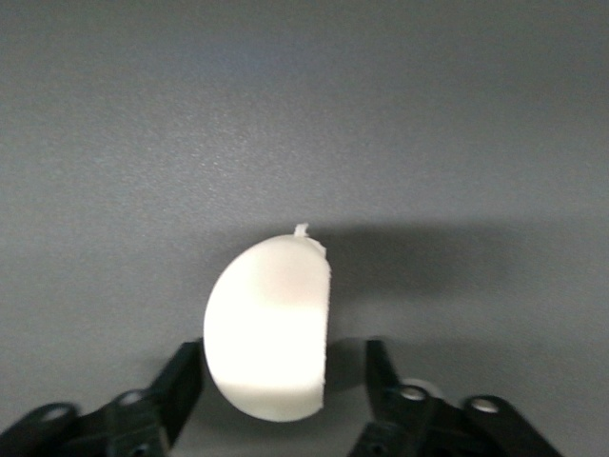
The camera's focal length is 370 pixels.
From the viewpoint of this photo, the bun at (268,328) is 0.107 metres away.
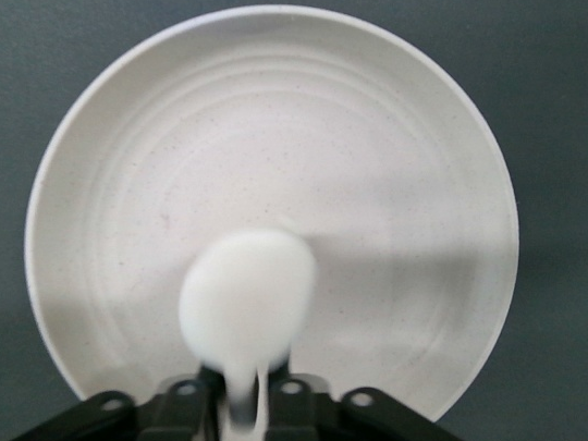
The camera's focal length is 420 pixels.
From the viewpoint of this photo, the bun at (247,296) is 0.153 metres away.
